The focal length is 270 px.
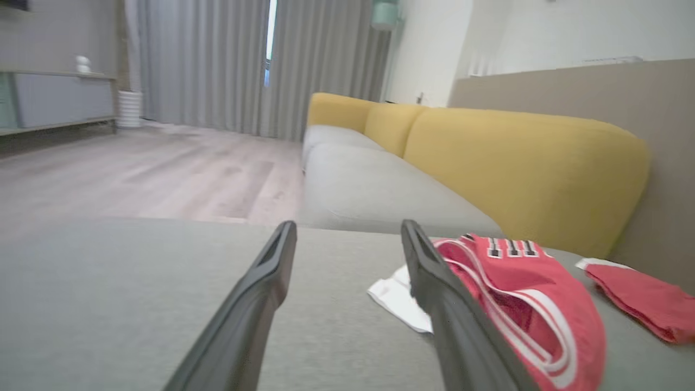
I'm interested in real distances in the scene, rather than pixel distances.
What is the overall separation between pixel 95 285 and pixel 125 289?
3.2 centimetres

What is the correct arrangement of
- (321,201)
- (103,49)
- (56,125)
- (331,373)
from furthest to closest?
1. (103,49)
2. (56,125)
3. (321,201)
4. (331,373)

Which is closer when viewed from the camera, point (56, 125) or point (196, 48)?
point (56, 125)

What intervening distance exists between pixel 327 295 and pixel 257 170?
1901mm

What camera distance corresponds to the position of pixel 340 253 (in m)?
0.40

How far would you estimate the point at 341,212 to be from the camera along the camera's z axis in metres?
0.68

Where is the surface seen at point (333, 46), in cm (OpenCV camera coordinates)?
(-18.3, -203.6, 332.7)

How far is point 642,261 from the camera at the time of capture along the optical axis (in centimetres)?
71.7

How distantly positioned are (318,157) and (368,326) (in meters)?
1.09

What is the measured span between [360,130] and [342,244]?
2.58 meters

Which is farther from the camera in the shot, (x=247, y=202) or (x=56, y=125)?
(x=56, y=125)

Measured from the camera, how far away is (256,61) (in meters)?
3.25

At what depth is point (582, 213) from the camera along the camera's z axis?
2.291ft

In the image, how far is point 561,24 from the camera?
1340 millimetres

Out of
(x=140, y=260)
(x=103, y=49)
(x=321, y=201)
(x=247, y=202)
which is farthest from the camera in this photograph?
(x=103, y=49)

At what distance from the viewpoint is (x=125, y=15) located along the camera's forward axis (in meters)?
2.40

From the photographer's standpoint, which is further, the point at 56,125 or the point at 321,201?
the point at 56,125

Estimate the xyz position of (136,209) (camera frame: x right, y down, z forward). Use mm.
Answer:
(-966, 7, 1182)

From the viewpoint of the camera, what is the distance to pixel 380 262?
39.0 centimetres

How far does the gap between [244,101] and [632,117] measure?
3598 millimetres

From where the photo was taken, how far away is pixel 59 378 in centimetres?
17.8

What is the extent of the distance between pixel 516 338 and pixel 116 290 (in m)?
0.38

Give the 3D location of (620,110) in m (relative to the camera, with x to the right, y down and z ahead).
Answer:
(0.882, -0.315, 0.815)
